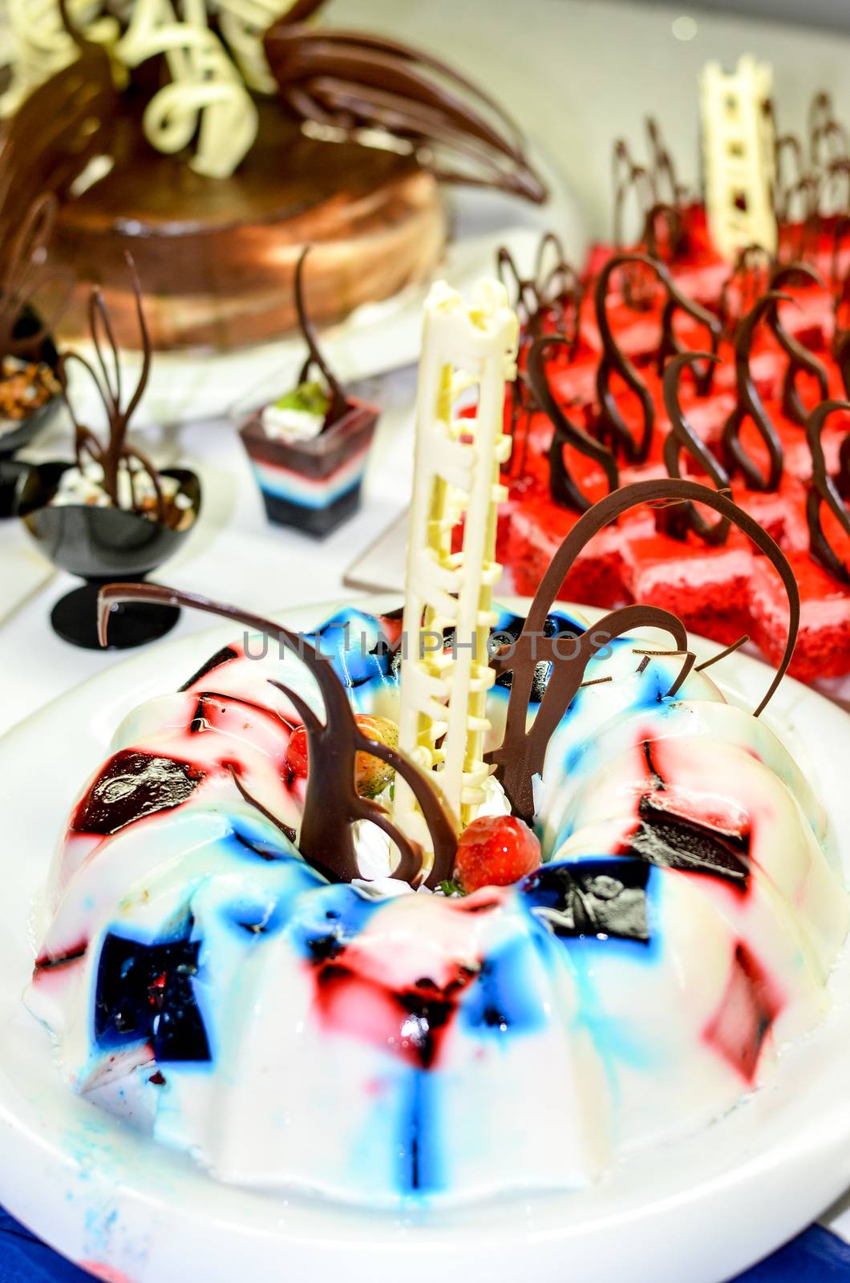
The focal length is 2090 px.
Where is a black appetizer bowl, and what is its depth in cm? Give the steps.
Location: (102, 556)
Edges: (42, 463), (155, 638)
Apparent size = sqrt((155 - 42)^2 + (638 - 463)^2) = 208 px
Actual size ≈ 8.4 cm
Distance = focal length * actual size / apparent size = 2090 * 8.4 / 208 = 84.4 cm
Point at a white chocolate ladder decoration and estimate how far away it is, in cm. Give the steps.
Location: (429, 548)
Edges: (429, 851), (486, 281)
Apparent size = sqrt((486 - 429)^2 + (851 - 281)^2) = 573 px
Actual size ≈ 17.2 cm
Distance = focal length * actual size / apparent size = 2090 * 17.2 / 573 = 62.7 cm
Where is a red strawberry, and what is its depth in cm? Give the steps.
Location: (495, 852)
Edges: (455, 870), (536, 835)
Apparent size = sqrt((536 - 455)^2 + (870 - 835)^2) = 88 px
Actual size ≈ 2.7 cm
Distance = focal length * actual size / apparent size = 2090 * 2.7 / 88 = 64.1 cm
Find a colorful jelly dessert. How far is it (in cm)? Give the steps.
Location: (309, 443)
Edges: (305, 250), (309, 532)
Apparent size = sqrt((309 - 305)^2 + (532 - 250)^2) = 282 px
Actual size ≈ 12.4 cm
Distance = focal length * actual size / apparent size = 2090 * 12.4 / 282 = 91.9 cm
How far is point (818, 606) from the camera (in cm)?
80.2
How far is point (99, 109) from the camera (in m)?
1.046
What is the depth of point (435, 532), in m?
0.627
